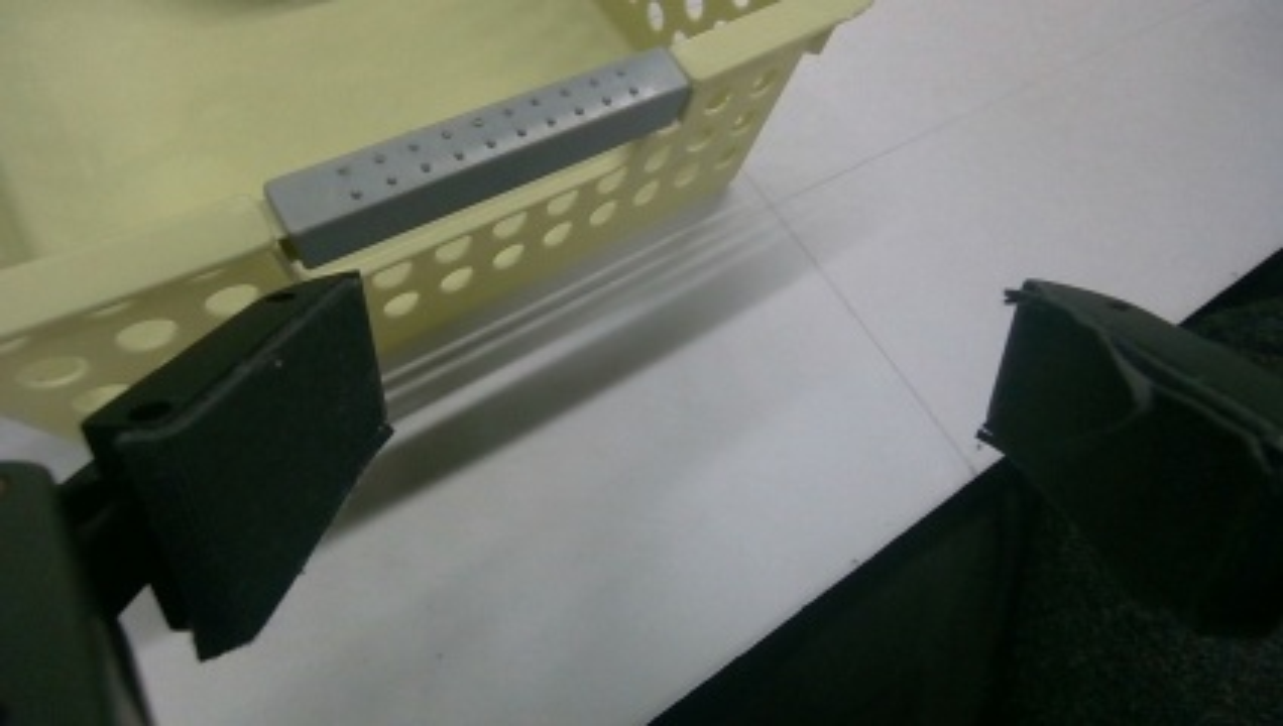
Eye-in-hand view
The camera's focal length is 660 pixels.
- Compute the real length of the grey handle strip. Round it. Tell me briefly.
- The length of the grey handle strip is about 8cm.
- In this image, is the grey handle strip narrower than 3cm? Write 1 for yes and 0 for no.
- 1
